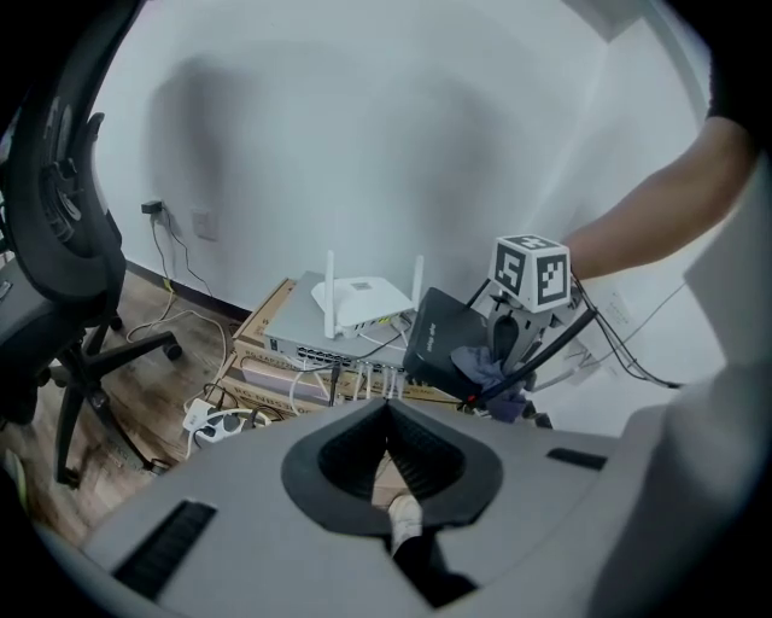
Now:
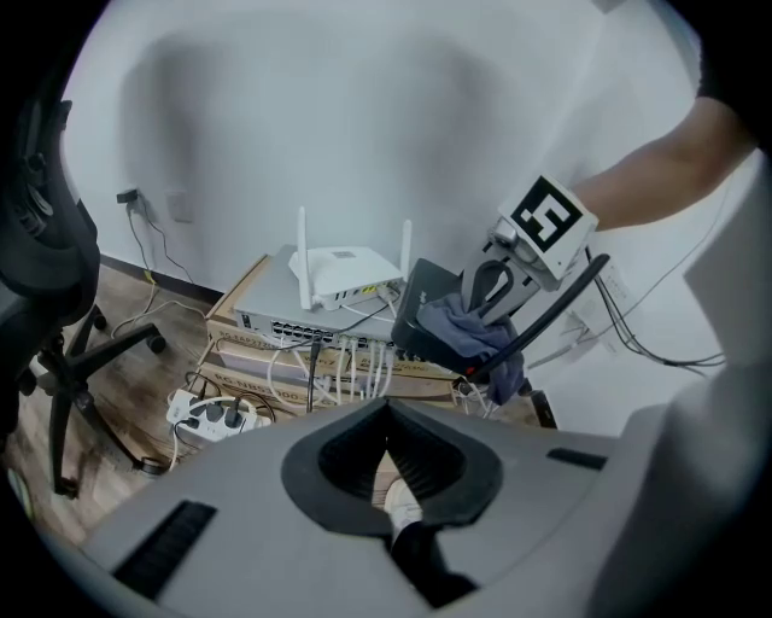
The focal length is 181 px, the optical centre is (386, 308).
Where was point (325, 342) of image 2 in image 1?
[343, 366]
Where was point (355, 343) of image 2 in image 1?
[370, 368]
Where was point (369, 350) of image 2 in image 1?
[382, 375]
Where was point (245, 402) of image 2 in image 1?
[261, 415]
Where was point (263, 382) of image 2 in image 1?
[284, 398]
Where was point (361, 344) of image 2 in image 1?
[375, 369]
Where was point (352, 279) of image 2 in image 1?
[370, 311]
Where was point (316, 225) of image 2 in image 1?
[335, 253]
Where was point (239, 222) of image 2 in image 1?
[262, 245]
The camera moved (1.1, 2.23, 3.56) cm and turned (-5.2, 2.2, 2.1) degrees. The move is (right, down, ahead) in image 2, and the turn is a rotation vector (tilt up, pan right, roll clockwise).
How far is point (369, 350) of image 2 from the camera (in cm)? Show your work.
In image 1: (382, 375)
Lens distortion: small
Corrected for the turn = (382, 375) rotated by (5.2, -2.2, -2.1) degrees = (377, 357)
Parallax in x = 377 − 369 = 8 px, too small to triangulate
Depth by eye ≈ 27.0 cm
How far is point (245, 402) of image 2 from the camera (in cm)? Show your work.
In image 1: (261, 415)
Lens distortion: too large to triangulate
Depth by eye ≈ 28.9 cm
